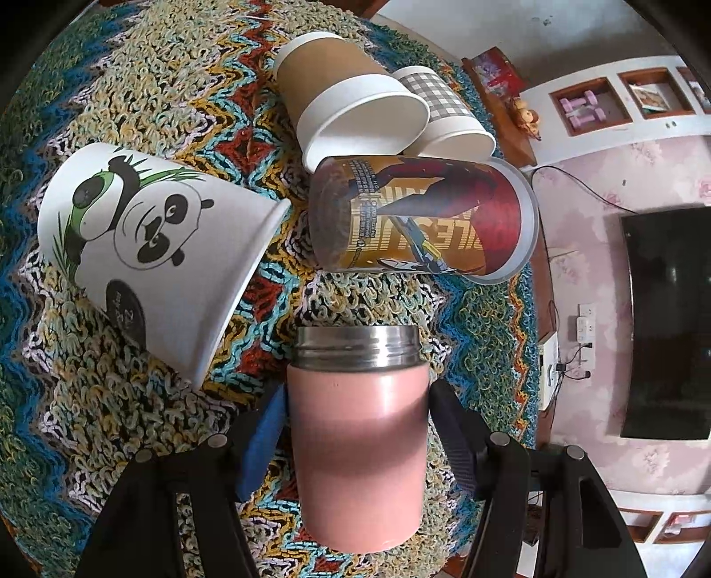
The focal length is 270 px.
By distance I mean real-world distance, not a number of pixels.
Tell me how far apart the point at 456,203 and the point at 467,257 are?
1.22 inches

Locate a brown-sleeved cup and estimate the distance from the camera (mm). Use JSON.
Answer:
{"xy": [347, 98], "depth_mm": 88}

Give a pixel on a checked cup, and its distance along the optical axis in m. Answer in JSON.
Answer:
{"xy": [445, 116], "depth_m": 0.137}

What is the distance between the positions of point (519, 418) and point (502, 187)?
11.15 inches

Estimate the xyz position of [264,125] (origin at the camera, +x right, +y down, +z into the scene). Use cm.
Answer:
(-5.6, -11.1, 12.6)

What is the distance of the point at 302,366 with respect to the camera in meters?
0.099

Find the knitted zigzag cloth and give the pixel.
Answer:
(133, 427)

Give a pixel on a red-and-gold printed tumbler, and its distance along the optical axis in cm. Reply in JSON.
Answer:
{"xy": [422, 218], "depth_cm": 10.8}

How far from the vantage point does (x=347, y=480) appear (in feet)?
0.292

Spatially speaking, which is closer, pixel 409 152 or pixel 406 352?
pixel 406 352

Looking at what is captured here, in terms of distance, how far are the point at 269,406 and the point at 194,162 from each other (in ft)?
0.417

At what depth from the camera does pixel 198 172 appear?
0.218 ft

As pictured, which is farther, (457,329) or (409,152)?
(457,329)

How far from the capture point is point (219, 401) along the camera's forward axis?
115 mm

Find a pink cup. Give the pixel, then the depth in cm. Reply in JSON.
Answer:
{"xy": [356, 440], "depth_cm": 8.9}

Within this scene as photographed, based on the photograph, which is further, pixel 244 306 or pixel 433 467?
pixel 433 467

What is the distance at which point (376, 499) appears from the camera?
8.9 cm

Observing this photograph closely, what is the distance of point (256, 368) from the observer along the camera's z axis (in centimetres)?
12.5

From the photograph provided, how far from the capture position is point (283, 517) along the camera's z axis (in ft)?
0.411

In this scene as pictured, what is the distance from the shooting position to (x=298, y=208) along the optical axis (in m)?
0.139

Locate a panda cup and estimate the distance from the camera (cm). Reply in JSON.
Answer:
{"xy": [156, 249], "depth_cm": 5.2}

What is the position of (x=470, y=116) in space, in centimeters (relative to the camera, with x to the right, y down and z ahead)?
(7.4, -13.3, 13.8)

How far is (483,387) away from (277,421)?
0.199 m
